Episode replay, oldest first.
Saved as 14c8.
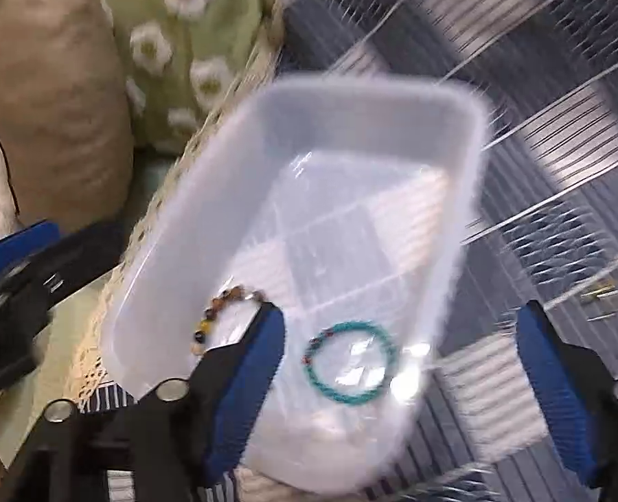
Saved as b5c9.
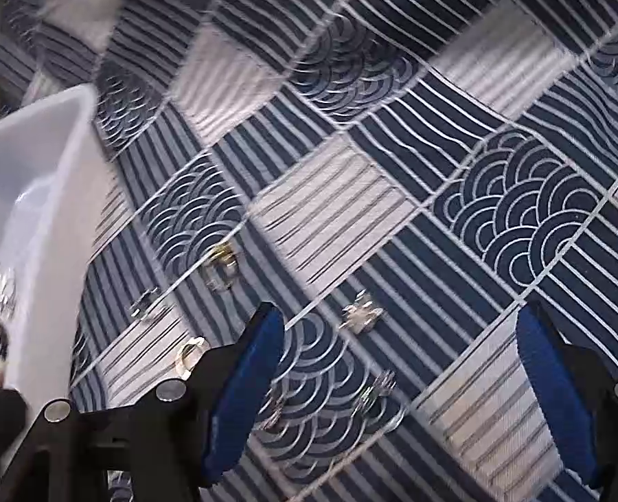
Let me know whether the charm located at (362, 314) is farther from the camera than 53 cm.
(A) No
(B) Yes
(A)
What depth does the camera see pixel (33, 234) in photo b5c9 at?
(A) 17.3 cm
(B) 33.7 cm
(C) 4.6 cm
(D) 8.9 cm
(B)
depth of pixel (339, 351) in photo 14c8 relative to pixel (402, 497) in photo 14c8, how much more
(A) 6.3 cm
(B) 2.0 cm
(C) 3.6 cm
(A)
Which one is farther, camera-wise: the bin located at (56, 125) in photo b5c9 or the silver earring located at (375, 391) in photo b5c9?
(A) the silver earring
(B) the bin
(B)
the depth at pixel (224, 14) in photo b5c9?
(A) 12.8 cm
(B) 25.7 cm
(B)
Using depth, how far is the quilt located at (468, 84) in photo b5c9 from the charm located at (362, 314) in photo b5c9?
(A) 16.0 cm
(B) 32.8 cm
(A)
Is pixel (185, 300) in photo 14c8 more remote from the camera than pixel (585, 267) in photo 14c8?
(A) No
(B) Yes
(B)
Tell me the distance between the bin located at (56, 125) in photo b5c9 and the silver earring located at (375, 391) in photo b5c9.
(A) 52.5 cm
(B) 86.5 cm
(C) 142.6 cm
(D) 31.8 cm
(D)
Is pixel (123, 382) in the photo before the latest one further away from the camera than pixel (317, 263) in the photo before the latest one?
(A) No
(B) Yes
(A)
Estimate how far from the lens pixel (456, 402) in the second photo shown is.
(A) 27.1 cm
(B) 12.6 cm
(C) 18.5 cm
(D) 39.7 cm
(C)
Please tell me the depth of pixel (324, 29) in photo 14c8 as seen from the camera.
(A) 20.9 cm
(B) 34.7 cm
(B)
